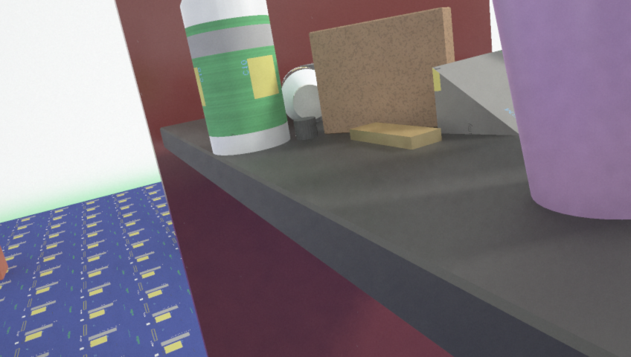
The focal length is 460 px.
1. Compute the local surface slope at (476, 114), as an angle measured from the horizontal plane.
about 90°
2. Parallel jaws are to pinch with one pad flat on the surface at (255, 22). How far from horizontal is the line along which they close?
about 0°
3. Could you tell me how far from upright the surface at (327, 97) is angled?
about 0°
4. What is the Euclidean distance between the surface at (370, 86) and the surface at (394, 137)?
about 2.7 in
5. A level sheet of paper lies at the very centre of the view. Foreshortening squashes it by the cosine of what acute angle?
about 75°
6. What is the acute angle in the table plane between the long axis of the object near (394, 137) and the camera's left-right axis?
about 61°
